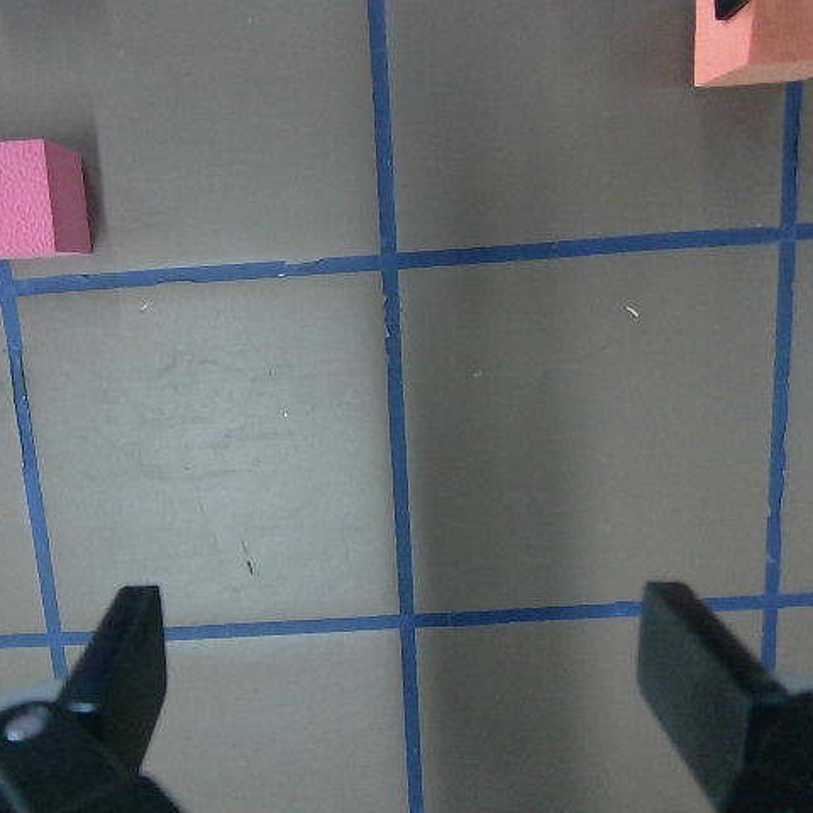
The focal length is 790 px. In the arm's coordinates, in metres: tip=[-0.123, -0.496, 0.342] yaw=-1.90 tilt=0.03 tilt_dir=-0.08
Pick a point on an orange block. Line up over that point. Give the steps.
Orange block: at (776, 41)
Going straight down, the gripper lands at: (379, 371)
Offset right in the image ~ 0.195 m
Offset up in the image ~ 0.170 m
Image right, in the arm's axes = (cos(yaw), sin(yaw)) = (cos(-1.90), sin(-1.90)) = (-0.323, -0.946)
Image up, in the arm's axes = (-sin(yaw), cos(yaw)) = (0.946, -0.323)
Move = offset right * image right + offset up * image up = 0.195 * (-0.323, -0.946) + 0.170 * (0.946, -0.323) = (0.098, -0.239) m
New position = tip + move = (-0.123, -0.496) + (0.098, -0.239) = (-0.025, -0.735) m
Length of the move = sqrt(0.098**2 + (-0.239)**2) = 0.258 m
Lined up before the move (within 0.02 m)? 0.258 >= 0.02, so no
